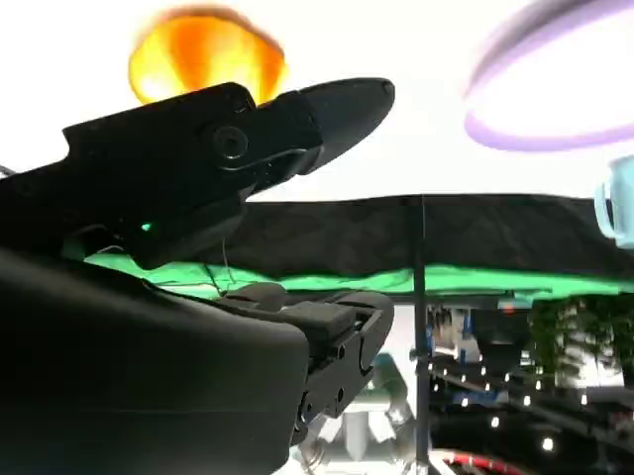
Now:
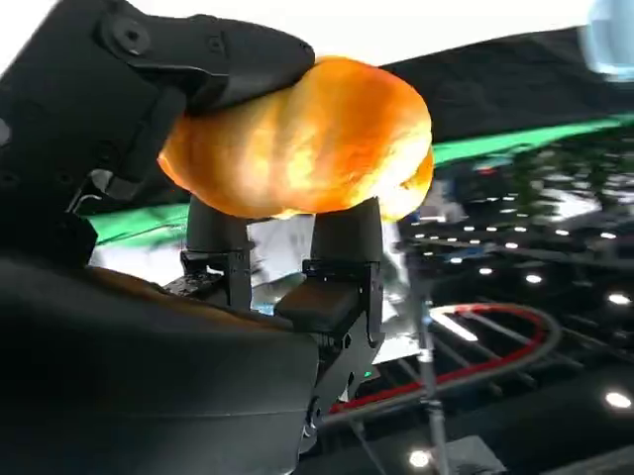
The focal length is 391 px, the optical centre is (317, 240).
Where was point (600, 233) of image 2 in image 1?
[627, 412]
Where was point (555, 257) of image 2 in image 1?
[574, 427]
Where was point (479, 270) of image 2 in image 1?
[488, 420]
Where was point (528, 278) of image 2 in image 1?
[542, 443]
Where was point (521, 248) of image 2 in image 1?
[537, 407]
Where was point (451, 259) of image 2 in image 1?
[460, 401]
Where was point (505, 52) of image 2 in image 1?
[534, 207]
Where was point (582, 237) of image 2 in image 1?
[606, 412]
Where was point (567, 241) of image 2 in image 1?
[588, 412]
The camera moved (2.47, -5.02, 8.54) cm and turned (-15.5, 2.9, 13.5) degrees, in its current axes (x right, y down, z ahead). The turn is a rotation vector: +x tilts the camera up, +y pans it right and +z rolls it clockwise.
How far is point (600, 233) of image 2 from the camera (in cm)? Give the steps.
Same point in image 1: (627, 412)
Lens distortion: small
Without the rotation = (627, 412) rotated by (15.5, -2.9, -13.5) degrees = (598, 228)
Disparity in y = 228 − 233 = -5 px, too small to triangulate
Depth ≈ 439.0 cm
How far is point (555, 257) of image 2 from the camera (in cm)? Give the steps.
Same point in image 1: (574, 427)
Lens distortion: small
Without the rotation = (574, 427) rotated by (15.5, -2.9, -13.5) degrees = (552, 252)
Disparity in y = 252 − 257 = -5 px, too small to triangulate
Depth ≈ 465.9 cm
